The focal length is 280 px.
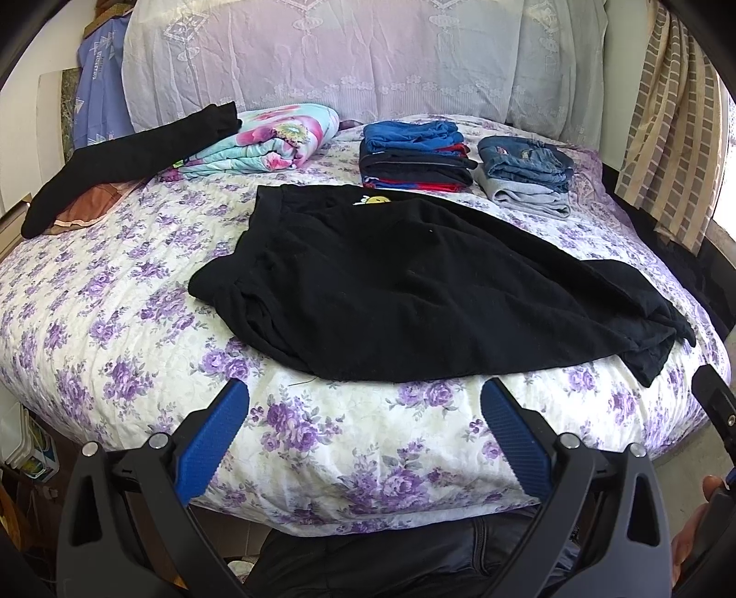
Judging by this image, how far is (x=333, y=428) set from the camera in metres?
0.182

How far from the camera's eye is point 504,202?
541mm

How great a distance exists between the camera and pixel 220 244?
331 mm

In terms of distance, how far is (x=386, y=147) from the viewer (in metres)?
0.513

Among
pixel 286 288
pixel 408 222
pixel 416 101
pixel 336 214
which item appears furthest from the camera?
pixel 416 101

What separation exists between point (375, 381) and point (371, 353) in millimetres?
22

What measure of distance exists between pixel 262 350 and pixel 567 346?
11.13 inches

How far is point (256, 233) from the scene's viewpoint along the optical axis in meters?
0.309

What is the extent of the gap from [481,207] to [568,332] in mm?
345

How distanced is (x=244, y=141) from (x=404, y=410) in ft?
2.125

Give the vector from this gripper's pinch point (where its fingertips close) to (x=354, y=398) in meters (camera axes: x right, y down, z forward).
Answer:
(-0.007, 0.037, 0.070)

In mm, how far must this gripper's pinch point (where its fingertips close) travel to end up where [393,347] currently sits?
85

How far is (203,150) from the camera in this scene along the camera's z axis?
21.60 inches

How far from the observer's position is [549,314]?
9.57 inches

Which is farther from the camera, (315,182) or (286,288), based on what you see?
(315,182)

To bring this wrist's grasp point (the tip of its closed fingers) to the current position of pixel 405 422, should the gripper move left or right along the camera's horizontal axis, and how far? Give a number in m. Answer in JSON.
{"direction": "right", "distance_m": 0.029}

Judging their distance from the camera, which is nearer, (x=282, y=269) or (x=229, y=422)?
(x=229, y=422)

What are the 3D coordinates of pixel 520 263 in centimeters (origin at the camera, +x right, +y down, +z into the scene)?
(18.1, -4.4, 29.1)

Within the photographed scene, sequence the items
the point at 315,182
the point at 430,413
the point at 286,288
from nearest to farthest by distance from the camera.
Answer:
the point at 430,413
the point at 286,288
the point at 315,182

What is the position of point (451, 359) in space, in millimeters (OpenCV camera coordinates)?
(67, 45, 209)

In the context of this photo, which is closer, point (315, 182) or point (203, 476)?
point (203, 476)

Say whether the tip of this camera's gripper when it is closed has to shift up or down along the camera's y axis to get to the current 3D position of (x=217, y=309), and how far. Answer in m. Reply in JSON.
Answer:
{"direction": "up", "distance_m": 0.028}

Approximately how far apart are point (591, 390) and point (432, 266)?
8.26 inches

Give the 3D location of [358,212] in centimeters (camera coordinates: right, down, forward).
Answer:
(-0.9, -12.2, 37.2)

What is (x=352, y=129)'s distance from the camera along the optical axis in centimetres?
83.9

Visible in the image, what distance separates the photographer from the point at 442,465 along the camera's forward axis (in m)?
0.168

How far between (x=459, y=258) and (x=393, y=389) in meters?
0.157
